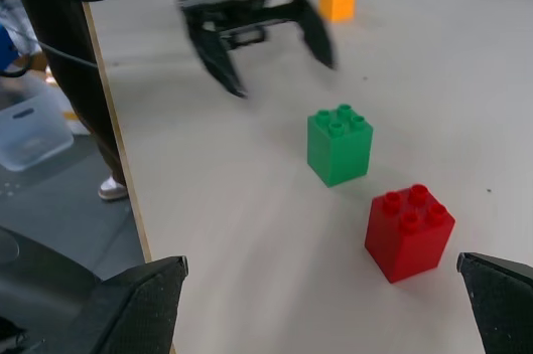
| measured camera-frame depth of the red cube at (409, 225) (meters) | 0.185 |
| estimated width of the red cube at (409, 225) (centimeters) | 4.9 |
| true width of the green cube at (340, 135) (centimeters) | 4.1 |
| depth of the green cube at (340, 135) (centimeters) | 24.0 |
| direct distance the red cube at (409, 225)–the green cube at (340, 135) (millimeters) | 83 |
